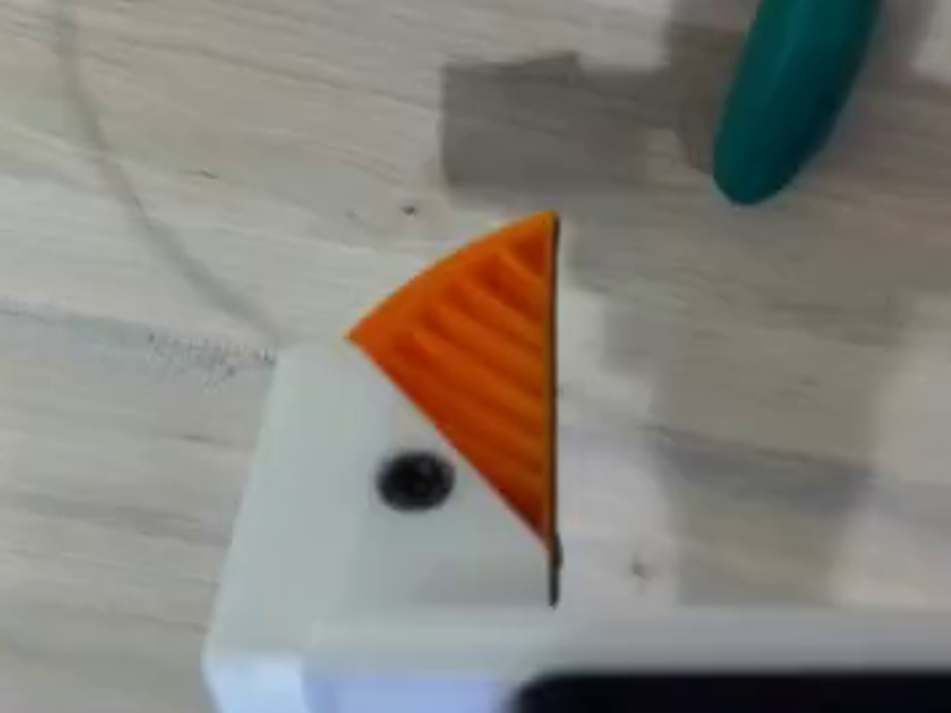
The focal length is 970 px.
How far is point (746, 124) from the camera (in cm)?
28.2
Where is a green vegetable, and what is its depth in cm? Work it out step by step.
Position in the image: (802, 38)
Edge pixels: (748, 22), (861, 65)
Span in pixels = √((861 - 748)² + (65 - 22)²) = 121 px
Real span ≈ 3.3 cm
Distance = focal length × real span / span in pixels = 970 × 3.3 / 121 = 26.5 cm
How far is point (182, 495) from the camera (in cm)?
35.5
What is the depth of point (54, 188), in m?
0.328
